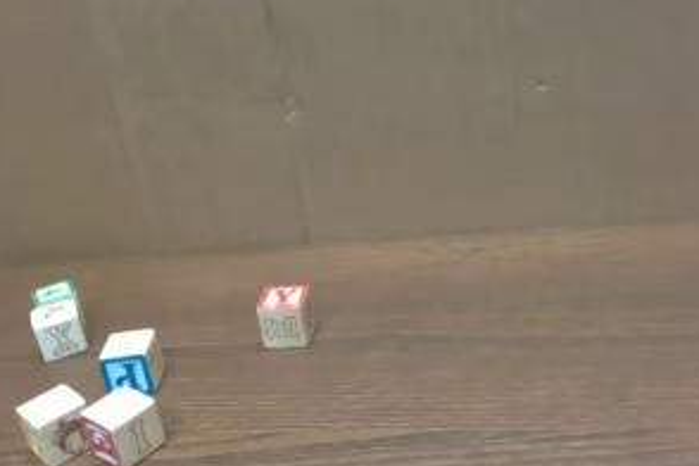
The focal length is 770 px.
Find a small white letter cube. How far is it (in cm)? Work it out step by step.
Position in the image: (51, 414)
Opposite edges: (43, 396), (73, 455)
Apparent size = √((73 − 43)² + (455 − 396)²) = 66 px
Real size ≈ 3.7 cm
Depth = focal length × real size / apparent size = 770 × 3.7 / 66 = 43.2 cm
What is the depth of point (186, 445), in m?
0.431
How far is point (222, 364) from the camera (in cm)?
50.3
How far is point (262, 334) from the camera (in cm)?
51.1
